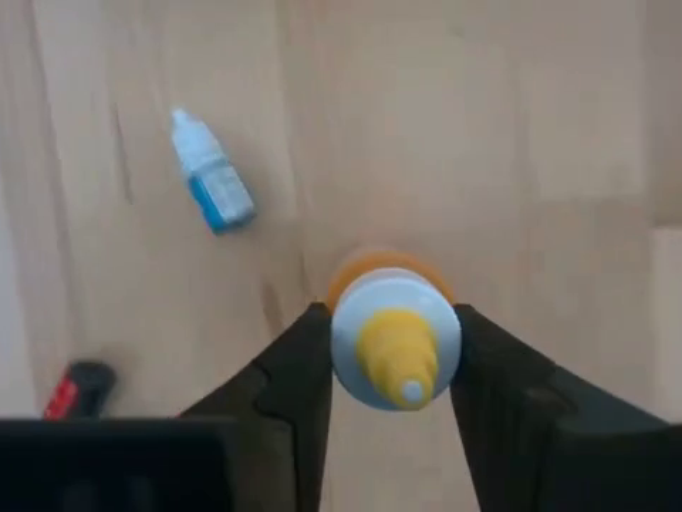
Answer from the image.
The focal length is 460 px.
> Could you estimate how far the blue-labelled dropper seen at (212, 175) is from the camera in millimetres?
168 mm.
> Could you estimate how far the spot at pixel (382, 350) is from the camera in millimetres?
82 mm.
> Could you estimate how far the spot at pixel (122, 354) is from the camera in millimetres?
194 mm.
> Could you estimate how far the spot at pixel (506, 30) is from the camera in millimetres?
178 mm.
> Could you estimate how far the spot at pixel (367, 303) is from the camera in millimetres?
93 mm.
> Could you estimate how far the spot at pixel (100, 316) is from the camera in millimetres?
193 mm.
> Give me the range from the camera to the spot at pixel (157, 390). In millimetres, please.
195 mm.
